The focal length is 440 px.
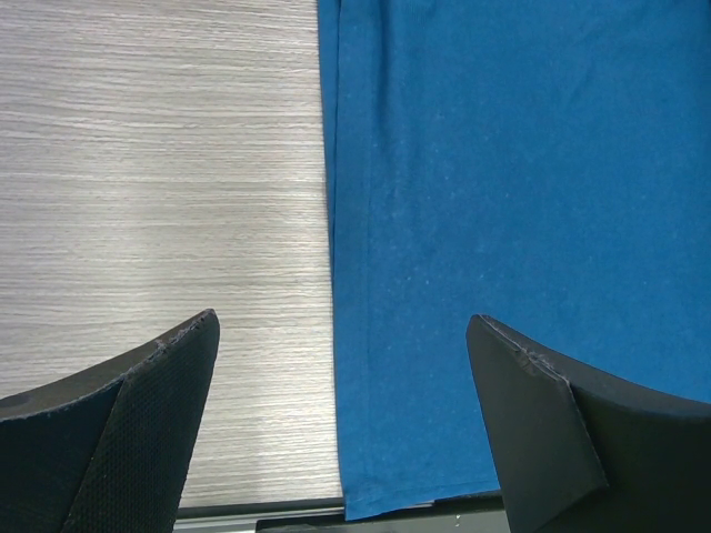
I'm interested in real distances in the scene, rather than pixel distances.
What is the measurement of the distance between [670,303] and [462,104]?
232 millimetres

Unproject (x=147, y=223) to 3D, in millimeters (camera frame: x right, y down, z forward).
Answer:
(-141, -30, 292)

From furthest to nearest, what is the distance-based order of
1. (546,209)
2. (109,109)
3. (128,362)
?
(546,209)
(109,109)
(128,362)

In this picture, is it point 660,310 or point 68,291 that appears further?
point 660,310

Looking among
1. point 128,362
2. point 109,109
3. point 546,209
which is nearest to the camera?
point 128,362

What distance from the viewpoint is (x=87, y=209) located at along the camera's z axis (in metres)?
0.286

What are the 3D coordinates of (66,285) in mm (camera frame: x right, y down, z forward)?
(-193, 11, 287)

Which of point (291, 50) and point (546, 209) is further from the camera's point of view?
point (546, 209)

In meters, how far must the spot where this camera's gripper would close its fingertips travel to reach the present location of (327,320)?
0.165

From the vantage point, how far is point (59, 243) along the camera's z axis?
28.5 centimetres

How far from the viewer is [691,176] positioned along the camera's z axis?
34.3 cm

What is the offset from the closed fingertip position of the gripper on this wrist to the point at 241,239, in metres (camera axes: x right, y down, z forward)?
(-0.076, -0.039, 0.152)

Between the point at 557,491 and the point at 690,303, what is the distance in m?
0.350

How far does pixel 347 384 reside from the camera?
31.7 cm

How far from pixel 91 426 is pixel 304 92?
27.1cm

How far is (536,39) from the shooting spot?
0.320 metres

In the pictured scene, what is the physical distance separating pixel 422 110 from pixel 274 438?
25.8 cm

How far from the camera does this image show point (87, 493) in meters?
0.073

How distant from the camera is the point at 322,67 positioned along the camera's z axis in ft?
0.985

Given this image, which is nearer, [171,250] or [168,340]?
[168,340]

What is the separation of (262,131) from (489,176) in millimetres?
166

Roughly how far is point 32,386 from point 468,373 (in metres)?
0.303

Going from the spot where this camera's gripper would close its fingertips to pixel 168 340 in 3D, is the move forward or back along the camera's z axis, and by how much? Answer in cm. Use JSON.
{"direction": "back", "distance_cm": 3.5}

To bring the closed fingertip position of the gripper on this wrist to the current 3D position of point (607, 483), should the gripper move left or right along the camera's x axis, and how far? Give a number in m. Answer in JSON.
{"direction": "right", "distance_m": 0.044}

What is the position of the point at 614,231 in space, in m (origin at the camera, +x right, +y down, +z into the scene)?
(0.202, -0.029, 0.338)

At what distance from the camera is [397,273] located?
317 millimetres

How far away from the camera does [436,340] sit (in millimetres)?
324
